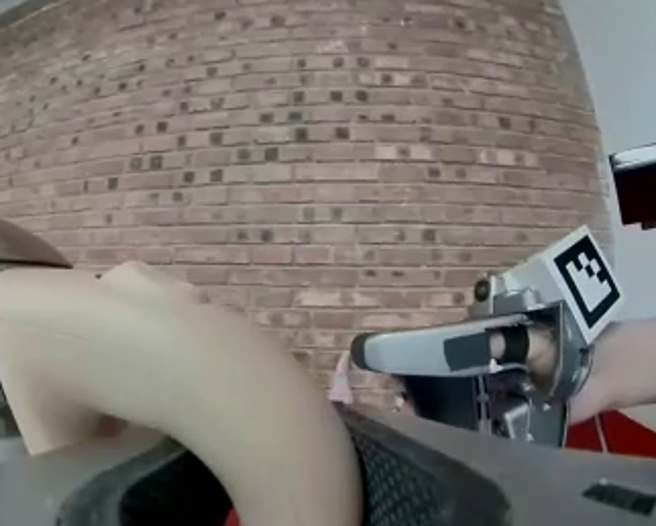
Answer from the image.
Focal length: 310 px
- the handle at pixel column 210, row 398 distance from lens: 6.2 cm
- estimated depth of point column 392, row 272: 85.9 cm
- point column 320, row 104 depth (from camera): 85.3 cm
- more distant: point column 542, row 390 or point column 292, row 253: Point column 292, row 253
- depth reading for point column 206, row 74: 83.7 cm
- point column 176, row 9 distance from viewpoint: 83.2 cm
